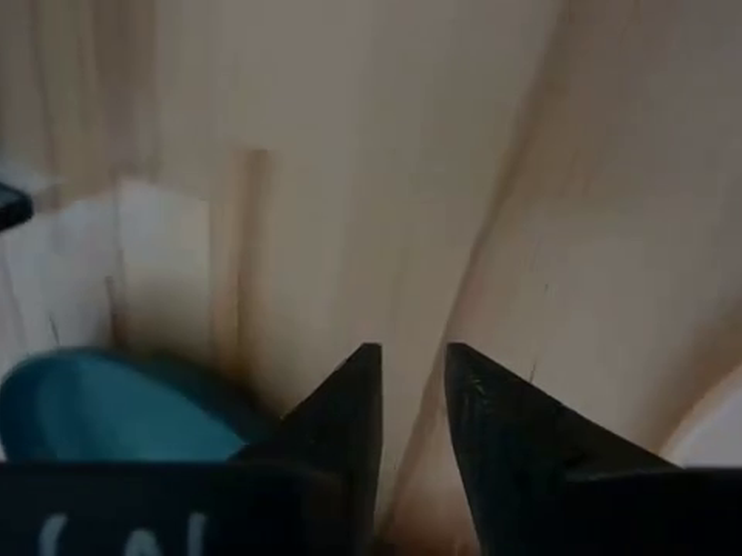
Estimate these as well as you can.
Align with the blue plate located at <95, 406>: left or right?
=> left
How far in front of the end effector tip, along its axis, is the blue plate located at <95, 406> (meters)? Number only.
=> 0.120
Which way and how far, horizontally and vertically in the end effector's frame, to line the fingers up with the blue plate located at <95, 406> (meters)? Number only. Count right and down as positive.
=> (-0.153, 0.091)
